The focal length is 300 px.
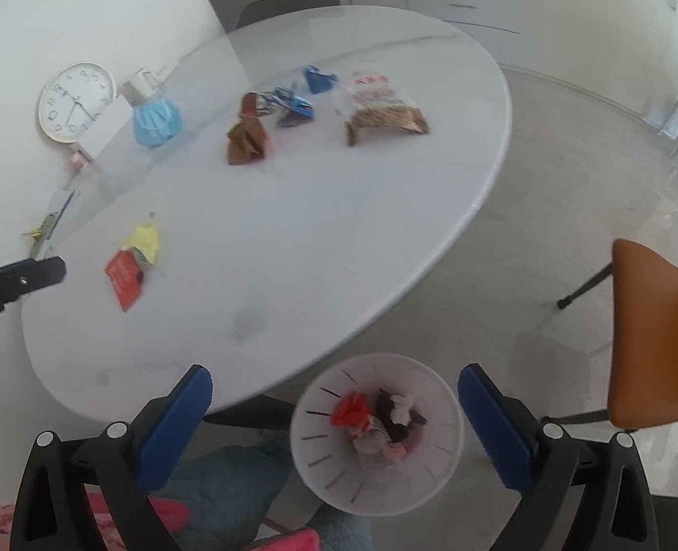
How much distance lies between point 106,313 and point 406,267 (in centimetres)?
36.4

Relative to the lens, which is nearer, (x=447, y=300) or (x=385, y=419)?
(x=385, y=419)

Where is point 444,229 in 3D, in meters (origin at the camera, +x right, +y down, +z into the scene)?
(0.092, -0.041, 0.248)

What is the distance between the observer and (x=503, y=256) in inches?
39.55

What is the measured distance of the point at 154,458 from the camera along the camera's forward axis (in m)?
0.06

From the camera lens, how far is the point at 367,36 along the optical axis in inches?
19.17

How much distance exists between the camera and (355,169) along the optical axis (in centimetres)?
30.0

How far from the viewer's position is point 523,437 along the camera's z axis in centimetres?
6.1

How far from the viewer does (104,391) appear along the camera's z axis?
0.823ft

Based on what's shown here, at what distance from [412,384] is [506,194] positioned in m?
1.02

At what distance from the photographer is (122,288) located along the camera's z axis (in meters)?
0.29

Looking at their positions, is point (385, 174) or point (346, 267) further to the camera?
point (385, 174)

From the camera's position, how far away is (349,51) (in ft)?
1.50

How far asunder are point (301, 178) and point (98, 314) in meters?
0.32

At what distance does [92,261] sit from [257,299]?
1.115 feet

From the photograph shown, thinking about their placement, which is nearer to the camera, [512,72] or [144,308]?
[144,308]

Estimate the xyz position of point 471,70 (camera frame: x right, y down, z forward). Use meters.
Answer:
(0.211, -0.329, 0.360)

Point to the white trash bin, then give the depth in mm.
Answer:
[374, 491], 401 mm
